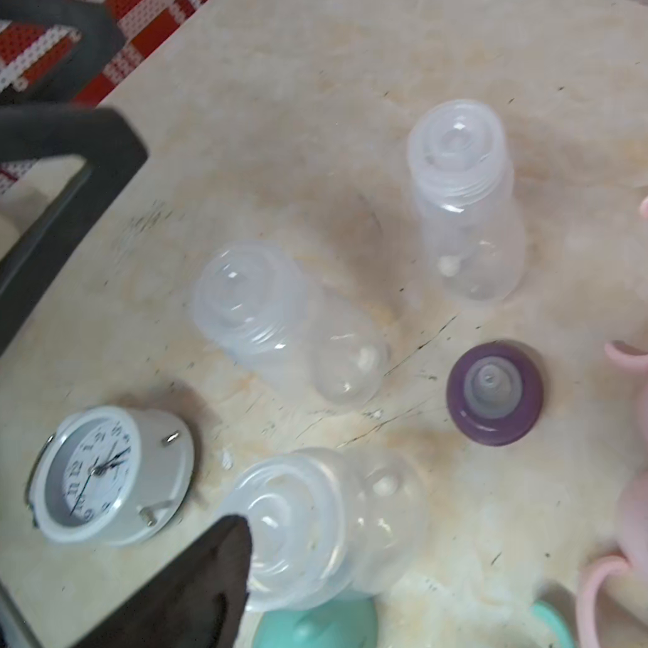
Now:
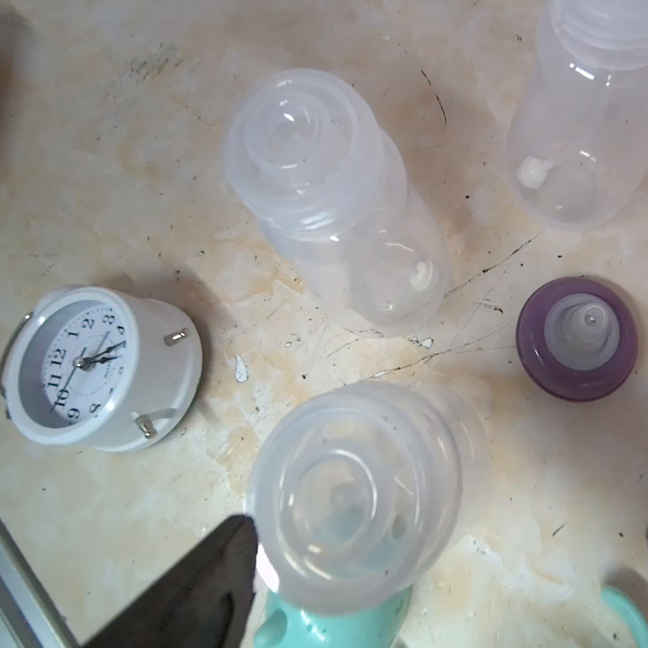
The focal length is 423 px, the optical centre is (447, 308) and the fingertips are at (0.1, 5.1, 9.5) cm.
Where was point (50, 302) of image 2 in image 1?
[69, 423]
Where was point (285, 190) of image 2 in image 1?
[235, 322]
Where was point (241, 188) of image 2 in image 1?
[203, 326]
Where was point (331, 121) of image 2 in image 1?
[261, 273]
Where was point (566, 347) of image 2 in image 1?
[480, 402]
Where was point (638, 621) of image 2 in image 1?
[562, 629]
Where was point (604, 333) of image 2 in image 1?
[504, 386]
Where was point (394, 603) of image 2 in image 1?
[355, 636]
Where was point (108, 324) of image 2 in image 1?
[116, 435]
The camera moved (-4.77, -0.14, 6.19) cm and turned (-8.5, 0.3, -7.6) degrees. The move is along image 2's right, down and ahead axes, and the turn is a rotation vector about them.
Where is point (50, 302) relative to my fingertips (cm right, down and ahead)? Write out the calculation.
Match in image 1: (69, 423)
Lens distortion: small, but non-square pixels can throw off triangulation
Depth by eye: about 23.3 cm
Right of the camera = (x - centre x) * depth / focal length = (50 - 447) * 23.3 / 423 = -21.9 cm
Down from the camera = (y - centre y) * depth / focal length = (302 - 308) * 23.3 / 423 = -0.3 cm
Offset = (right, down, depth) - fingertips = (-21.9, -0.3, 23.3) - (0.1, 5.1, 9.5) = (-22.0, -5.4, 13.8) cm
Would the fingertips close on that exact spot? no
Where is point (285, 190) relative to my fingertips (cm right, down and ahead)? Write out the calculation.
Match in image 1: (235, 322)
Lens distortion: small
With the camera's turn undone = (235, 322) rotated by (8.5, -0.3, 7.6) degrees = (234, 230)
Disparity in x = 234 - 285 = -51 px
Pixels from centre = 234 - 447 = -213 px
Depth = (focal length * move right - pixels from centre * move ahead) / disparity = (423 * (-4.77) - (-213) * 6.19) / (-51) = (-2017.71 - (-1318.47)) / (-51) = -699.24 / (-51) = 13.7 cm
Right of the camera: about -5.3 cm
Down from the camera: about -3.6 cm
Offset = (right, down, depth) - fingertips = (-5.3, -3.6, 13.7) - (0.1, 5.1, 9.5) = (-5.4, -8.7, 4.2) cm
Would the fingertips close on that exact spot? no
